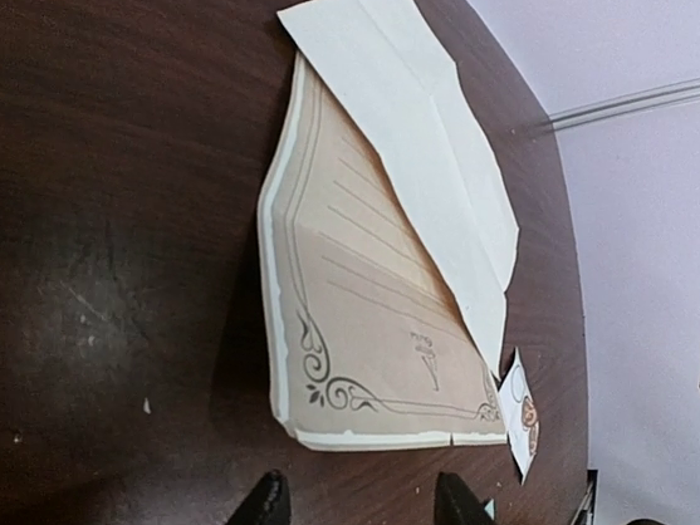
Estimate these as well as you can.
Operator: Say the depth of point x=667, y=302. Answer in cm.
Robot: ~61.4 cm
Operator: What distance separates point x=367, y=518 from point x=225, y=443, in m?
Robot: ~0.086 m
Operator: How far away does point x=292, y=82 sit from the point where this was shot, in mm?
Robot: ~175 mm
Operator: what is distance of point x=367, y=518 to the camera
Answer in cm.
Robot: ~16.7 cm
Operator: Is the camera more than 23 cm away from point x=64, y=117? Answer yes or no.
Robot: no
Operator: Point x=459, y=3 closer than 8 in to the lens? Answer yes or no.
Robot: no
